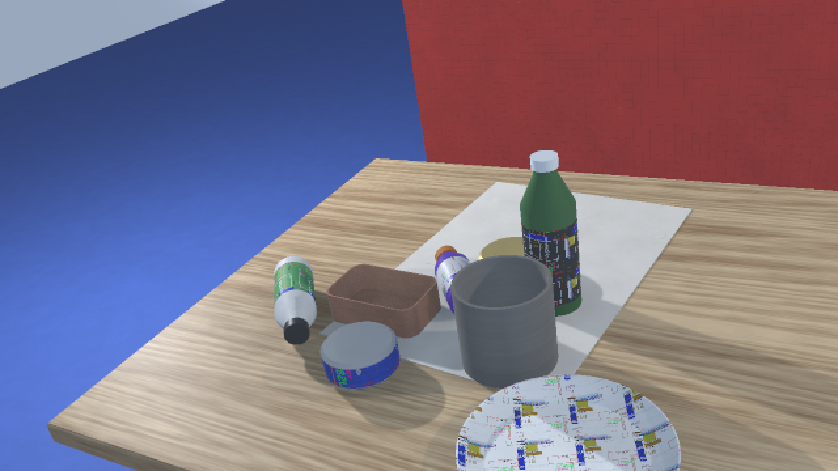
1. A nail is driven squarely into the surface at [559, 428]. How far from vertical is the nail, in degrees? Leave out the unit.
0
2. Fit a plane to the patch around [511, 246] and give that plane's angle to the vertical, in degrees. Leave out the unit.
90
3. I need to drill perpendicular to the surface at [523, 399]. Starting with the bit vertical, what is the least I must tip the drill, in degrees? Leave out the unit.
25
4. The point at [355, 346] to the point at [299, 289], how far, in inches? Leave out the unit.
5.4
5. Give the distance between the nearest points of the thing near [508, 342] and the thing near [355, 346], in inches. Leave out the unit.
2.7
